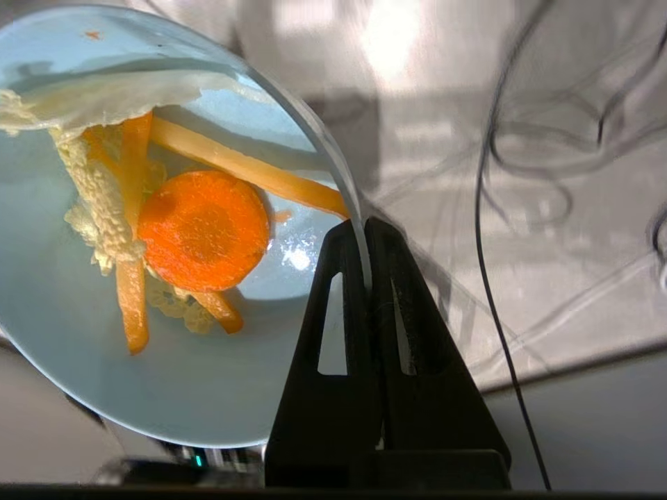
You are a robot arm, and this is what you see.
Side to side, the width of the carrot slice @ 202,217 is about 0.034 m.
